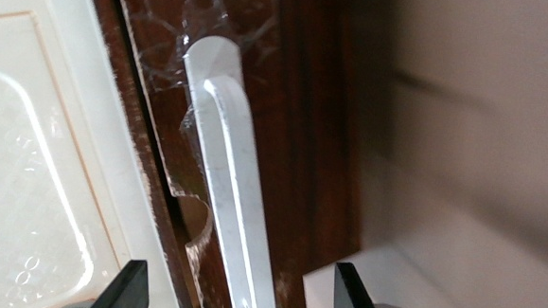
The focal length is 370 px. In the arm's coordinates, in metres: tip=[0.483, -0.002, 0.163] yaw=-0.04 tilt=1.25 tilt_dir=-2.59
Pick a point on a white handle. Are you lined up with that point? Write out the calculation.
White handle: pixel (220, 103)
Going straight down, the gripper lands at: (517, 148)
Offset right in the picture ≈ -0.061 m
Offset up in the picture ≈ 0.036 m
Picture right, in the arm's axes = (cos(yaw), sin(yaw)) = (cos(-0.04), sin(-0.04)) = (0.999, -0.040)
Picture up, in the arm's axes = (-sin(yaw), cos(yaw)) = (0.040, 0.999)
Move = offset right · picture right + offset up · picture up = -0.061 · (0.999, -0.040) + 0.036 · (0.040, 0.999) = (-0.059, 0.038) m
Goal = tip + move = (0.483, -0.002) + (-0.059, 0.038) = (0.424, 0.036) m
Distance to move = √((-0.059)² + 0.038²) = 0.070 m
Lined up (within 0.02 m)? 0.070 ≥ 0.02, so no
